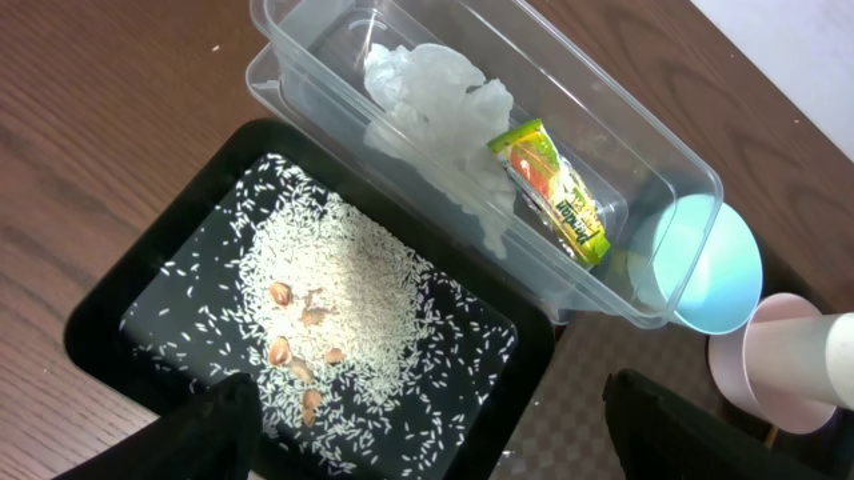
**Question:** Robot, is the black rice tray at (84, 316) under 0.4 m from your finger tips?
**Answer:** yes

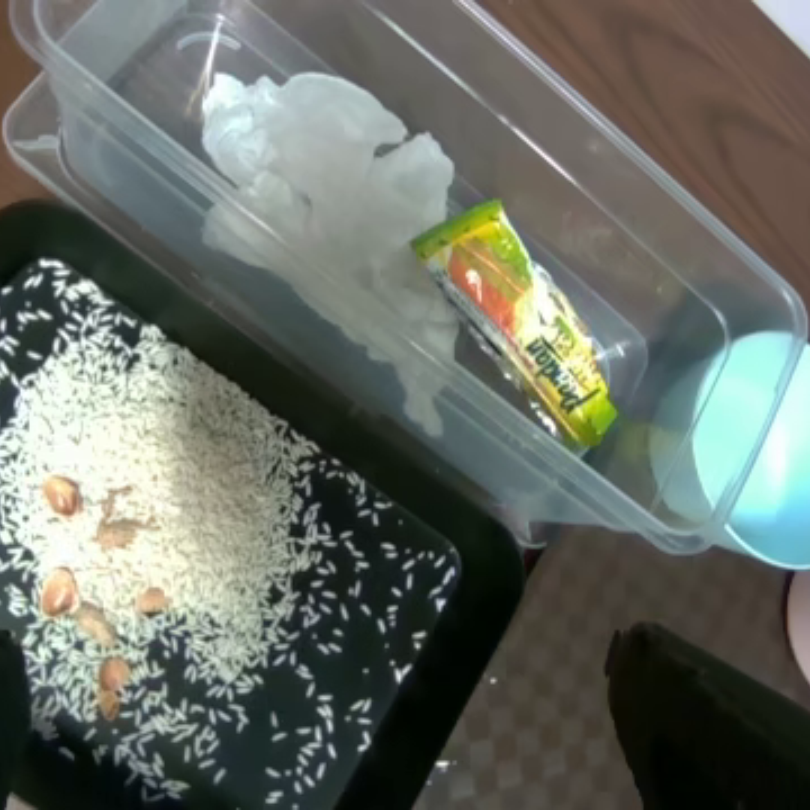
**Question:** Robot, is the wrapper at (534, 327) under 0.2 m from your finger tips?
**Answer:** no

